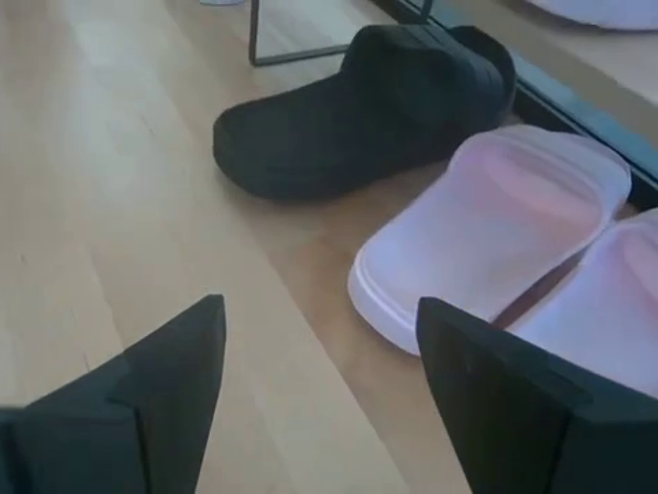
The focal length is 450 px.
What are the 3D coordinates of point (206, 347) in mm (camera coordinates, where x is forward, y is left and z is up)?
(80, 23, -19)

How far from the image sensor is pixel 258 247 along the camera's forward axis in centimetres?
27.7

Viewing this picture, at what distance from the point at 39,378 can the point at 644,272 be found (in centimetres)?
35.2

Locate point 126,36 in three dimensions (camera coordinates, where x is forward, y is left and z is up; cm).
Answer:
(40.8, 19.7, 20.5)

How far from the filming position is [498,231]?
0.965 feet

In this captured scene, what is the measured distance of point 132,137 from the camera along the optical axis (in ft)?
1.050

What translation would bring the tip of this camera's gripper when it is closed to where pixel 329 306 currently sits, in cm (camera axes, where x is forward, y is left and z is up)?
(15.0, 0.0, -1.7)

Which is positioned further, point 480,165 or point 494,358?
point 480,165

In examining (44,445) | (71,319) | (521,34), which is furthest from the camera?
(71,319)

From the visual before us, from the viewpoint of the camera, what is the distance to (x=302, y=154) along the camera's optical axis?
30.0 centimetres

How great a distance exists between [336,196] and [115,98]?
0.666 ft

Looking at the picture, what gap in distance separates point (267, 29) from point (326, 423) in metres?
0.402

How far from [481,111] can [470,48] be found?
0.207ft

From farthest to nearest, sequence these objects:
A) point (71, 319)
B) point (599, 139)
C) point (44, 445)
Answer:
point (599, 139)
point (71, 319)
point (44, 445)

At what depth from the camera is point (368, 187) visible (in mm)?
329

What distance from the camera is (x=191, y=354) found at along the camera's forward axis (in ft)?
0.238

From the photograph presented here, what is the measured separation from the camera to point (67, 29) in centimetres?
40.1

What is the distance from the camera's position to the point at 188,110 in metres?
0.352

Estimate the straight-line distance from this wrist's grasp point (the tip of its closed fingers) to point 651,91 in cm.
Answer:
13.2

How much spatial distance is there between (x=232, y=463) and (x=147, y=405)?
0.163 metres

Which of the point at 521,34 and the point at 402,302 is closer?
the point at 521,34

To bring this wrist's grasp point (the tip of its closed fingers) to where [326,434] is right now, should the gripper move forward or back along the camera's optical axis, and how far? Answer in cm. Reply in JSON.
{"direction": "forward", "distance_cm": 10.4}

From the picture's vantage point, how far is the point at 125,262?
25.3 cm

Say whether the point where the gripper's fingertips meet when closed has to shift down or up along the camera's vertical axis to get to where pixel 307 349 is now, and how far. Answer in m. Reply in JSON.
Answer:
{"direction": "down", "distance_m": 0.038}

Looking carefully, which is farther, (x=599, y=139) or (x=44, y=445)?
(x=599, y=139)

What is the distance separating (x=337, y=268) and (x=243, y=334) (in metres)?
0.074

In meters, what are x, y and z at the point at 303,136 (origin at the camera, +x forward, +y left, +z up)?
(0.312, 0.019, 0.078)
